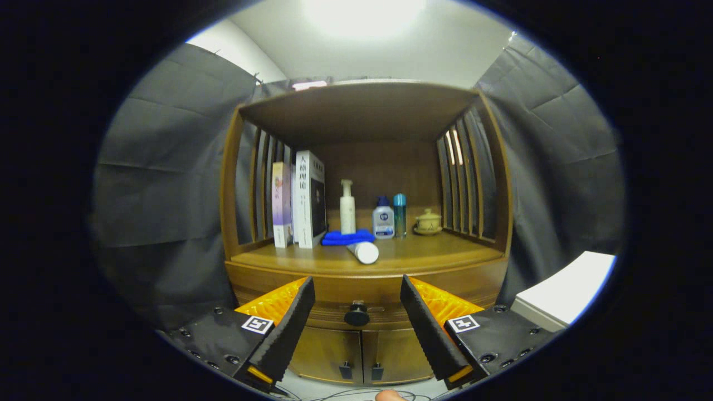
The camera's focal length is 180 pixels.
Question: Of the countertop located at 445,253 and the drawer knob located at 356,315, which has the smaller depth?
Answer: drawer knob

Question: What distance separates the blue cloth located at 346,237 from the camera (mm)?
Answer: 447

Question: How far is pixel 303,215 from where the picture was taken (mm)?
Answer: 414

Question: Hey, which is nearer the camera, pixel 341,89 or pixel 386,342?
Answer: pixel 386,342

